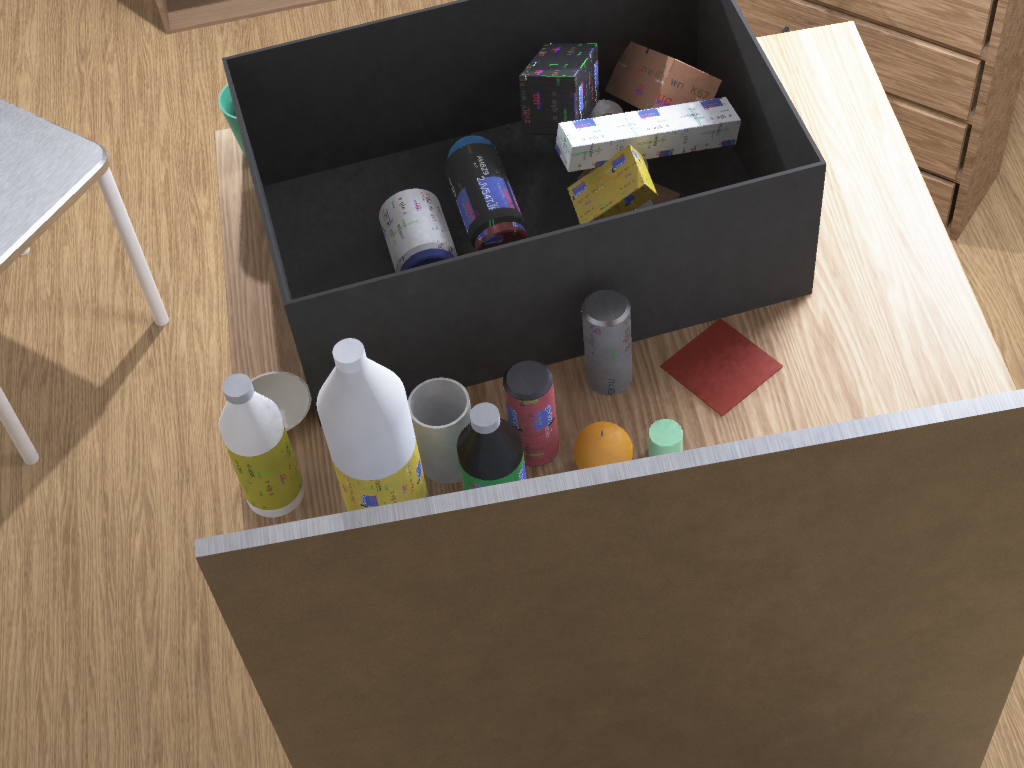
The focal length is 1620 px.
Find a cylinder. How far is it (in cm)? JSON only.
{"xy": [664, 437], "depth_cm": 176.0}
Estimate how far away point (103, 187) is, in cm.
288.1
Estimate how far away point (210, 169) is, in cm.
344.7
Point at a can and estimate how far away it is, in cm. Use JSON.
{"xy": [532, 410], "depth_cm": 171.2}
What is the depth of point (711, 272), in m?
1.834
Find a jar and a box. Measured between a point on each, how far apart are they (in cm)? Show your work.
Jar: at (484, 196), depth ~ 191.4 cm
Box: at (613, 187), depth ~ 185.2 cm
Difference across the image ~ 14.9 cm
Depth difference = 191.4 - 185.2 = 6.2 cm
Total distance = sqrt(difference across the image**2 + depth difference**2) = sqrt(14.9**2 + 6.2**2) = 16.1 cm
